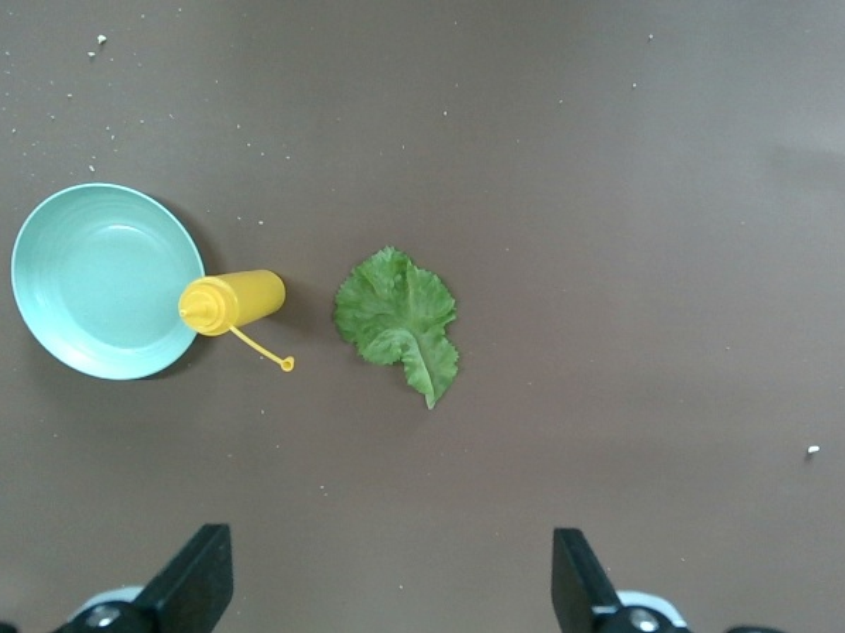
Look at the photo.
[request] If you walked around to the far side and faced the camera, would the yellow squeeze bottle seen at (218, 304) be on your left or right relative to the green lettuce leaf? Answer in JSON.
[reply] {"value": "right"}
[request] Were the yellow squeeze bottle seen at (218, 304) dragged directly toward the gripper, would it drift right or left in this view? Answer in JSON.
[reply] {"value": "right"}
